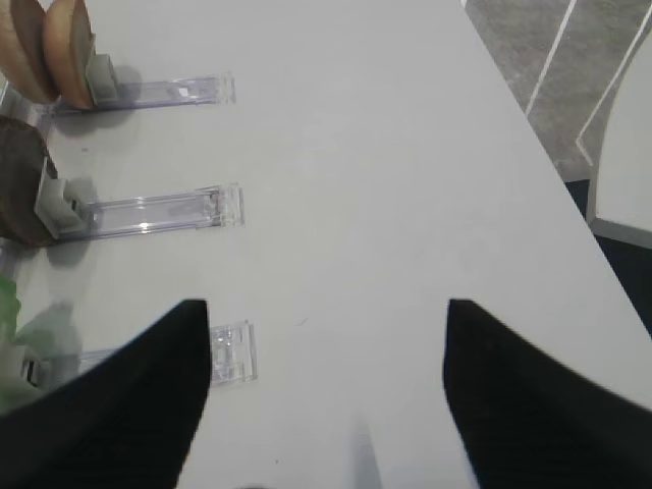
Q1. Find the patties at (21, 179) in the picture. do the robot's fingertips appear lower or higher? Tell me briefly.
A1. In the picture, the robot's fingertips appear lower than the patties at (21, 179).

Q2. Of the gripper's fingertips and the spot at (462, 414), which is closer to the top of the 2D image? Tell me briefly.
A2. The gripper's fingertips are closer to the top edge than the spot at (462, 414).

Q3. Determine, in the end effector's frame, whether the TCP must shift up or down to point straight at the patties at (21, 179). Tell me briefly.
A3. You'd move down.

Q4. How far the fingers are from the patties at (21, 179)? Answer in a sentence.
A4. The straight-line distance between the gripper tips and the patties at (21, 179) is 0.306 m.

